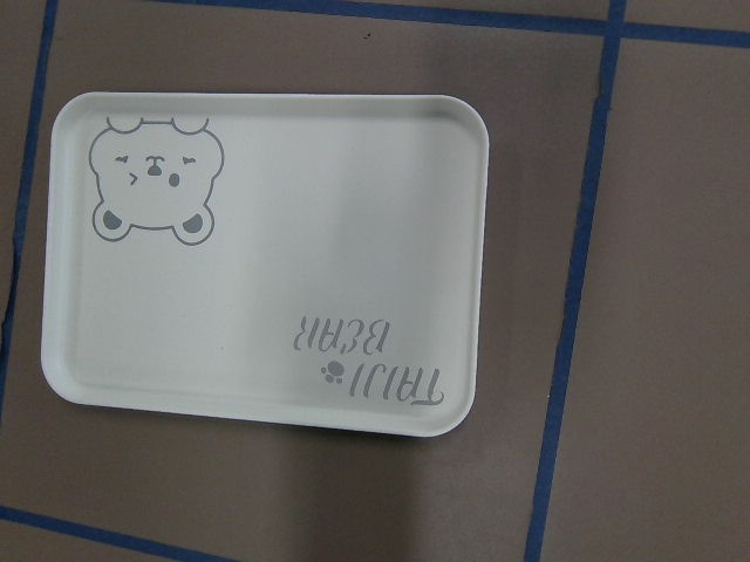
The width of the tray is 311 millimetres.
